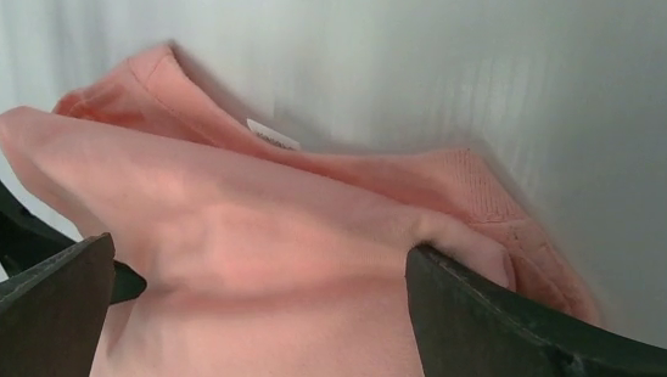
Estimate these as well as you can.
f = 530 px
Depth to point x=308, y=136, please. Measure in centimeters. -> 18.0 cm from the camera.
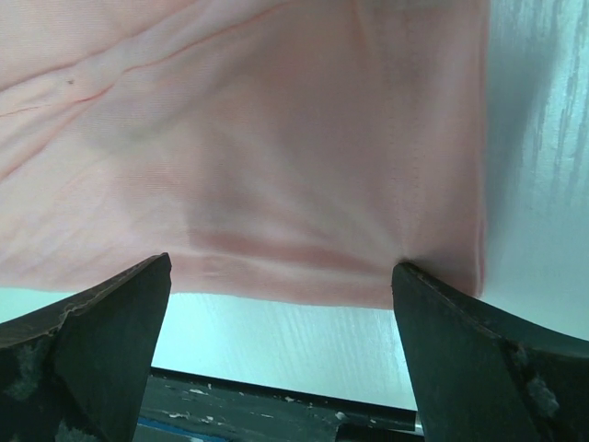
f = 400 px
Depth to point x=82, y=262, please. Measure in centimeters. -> 21.3 cm from the camera.
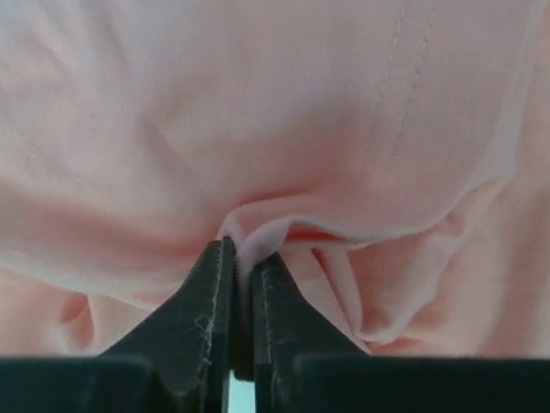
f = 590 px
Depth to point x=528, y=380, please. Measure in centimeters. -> 3.5 cm from the camera.
